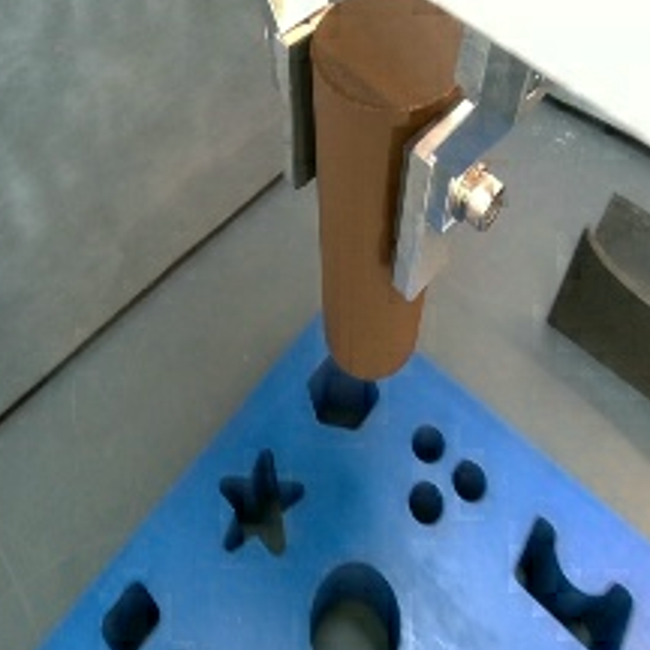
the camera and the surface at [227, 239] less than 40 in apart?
Yes

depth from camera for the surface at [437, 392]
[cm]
28.2 cm

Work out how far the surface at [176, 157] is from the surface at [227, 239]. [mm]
66 mm

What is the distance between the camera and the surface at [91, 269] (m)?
0.361 m

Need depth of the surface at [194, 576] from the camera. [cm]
23.3 cm

